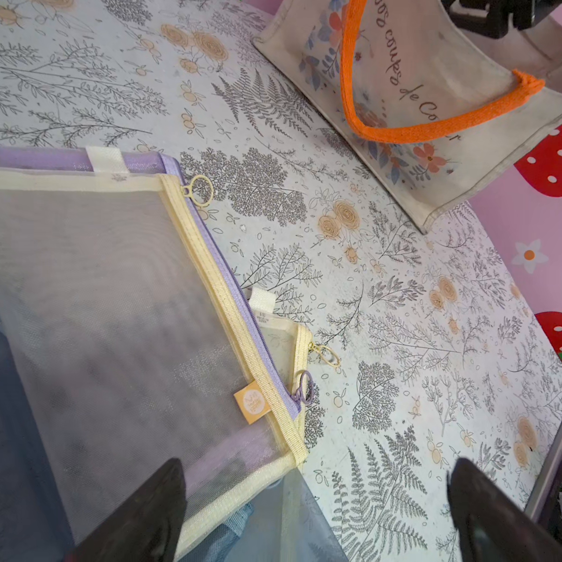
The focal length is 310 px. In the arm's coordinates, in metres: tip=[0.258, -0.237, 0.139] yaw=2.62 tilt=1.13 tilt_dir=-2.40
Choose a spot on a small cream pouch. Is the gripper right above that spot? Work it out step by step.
Small cream pouch: pixel (281, 340)
Spot straight below the gripper: (210, 488)
Gap right in the image ≈ 0.040 m
Gap up in the image ≈ 0.097 m
Image right, in the arm's axes = (cos(yaw), sin(yaw)) = (cos(2.62), sin(2.62)) = (-0.867, 0.498)
Image up, in the arm's axes = (-sin(yaw), cos(yaw)) = (-0.498, -0.867)
Move = gap right * image right + gap up * image up = 0.040 * (-0.867, 0.498) + 0.097 * (-0.498, -0.867) = (-0.083, -0.064) m
Goal = tip + move = (0.258, -0.237) + (-0.083, -0.064) = (0.175, -0.301) m
Length of the move = sqrt((-0.083)^2 + (-0.064)^2) = 0.105 m
Lined up (within 0.02 m)? 0.105 >= 0.02, so no
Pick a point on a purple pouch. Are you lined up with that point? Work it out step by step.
Purple pouch: pixel (43, 155)
Spot straight below the gripper: (210, 488)
Gap right in the image ≈ -0.145 m
Gap up in the image ≈ 0.178 m
Image right, in the arm's axes = (cos(yaw), sin(yaw)) = (cos(2.62), sin(2.62)) = (-0.867, 0.498)
Image up, in the arm's axes = (-sin(yaw), cos(yaw)) = (-0.498, -0.867)
Move = gap right * image right + gap up * image up = -0.145 * (-0.867, 0.498) + 0.178 * (-0.498, -0.867) = (0.037, -0.227) m
Goal = tip + move = (0.258, -0.237) + (0.037, -0.227) = (0.295, -0.464) m
Length of the move = sqrt(0.037^2 + (-0.227)^2) = 0.230 m
Lined up (within 0.02 m)? 0.230 >= 0.02, so no
